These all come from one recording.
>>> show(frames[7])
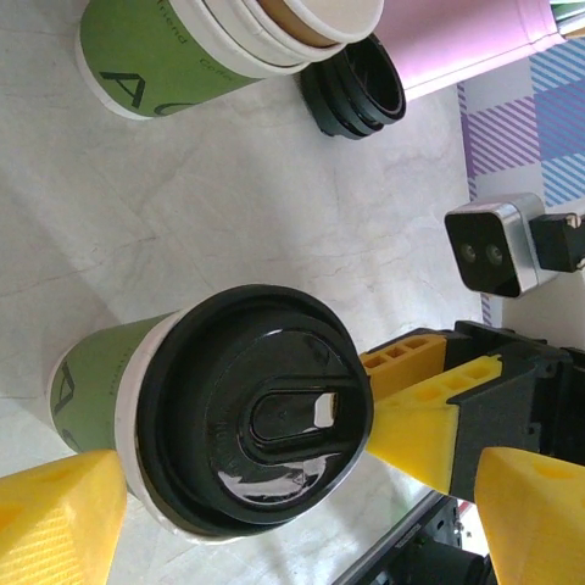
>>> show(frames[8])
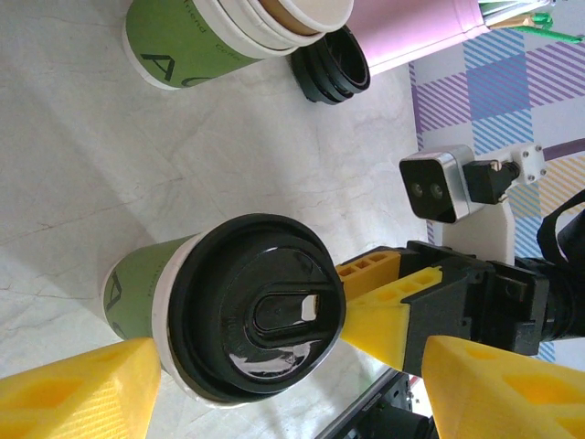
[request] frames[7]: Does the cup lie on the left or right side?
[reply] left
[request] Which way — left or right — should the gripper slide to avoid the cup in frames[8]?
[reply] right
